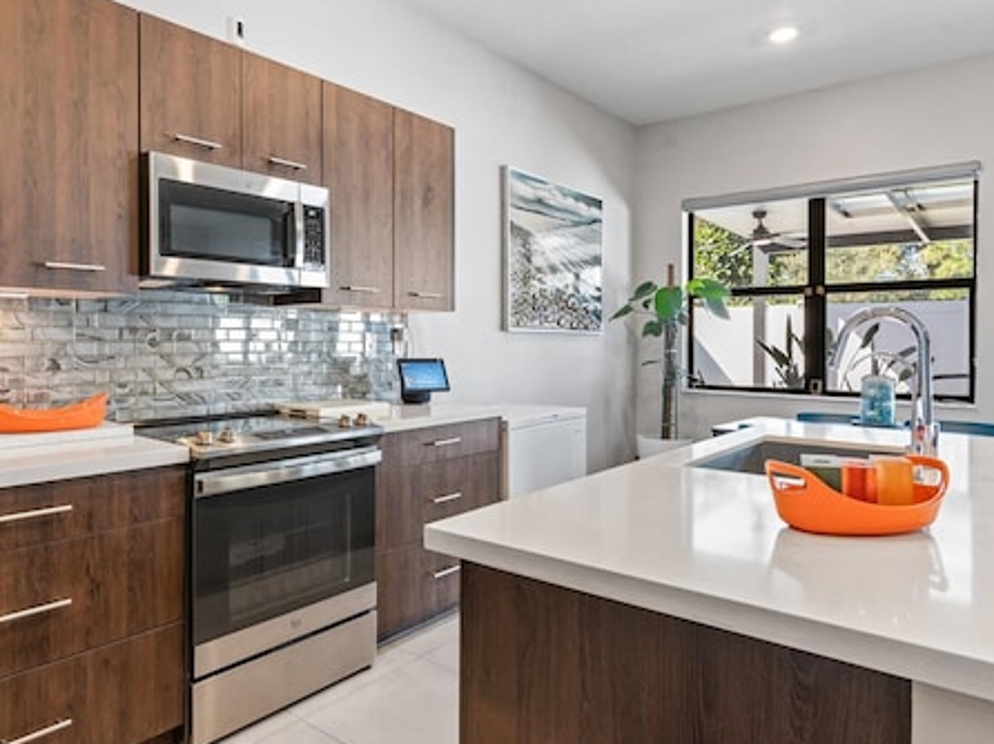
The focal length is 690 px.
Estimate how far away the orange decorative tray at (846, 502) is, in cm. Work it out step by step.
Endpoints: (769, 492), (949, 486)
Physical size ≈ 27.6 cm
Apparent size = √((949 - 769)² + (492 - 486)²) = 180 px
Depth = focal length · physical size / apparent size = 690 · 27.6 / 180 = 105.8 cm
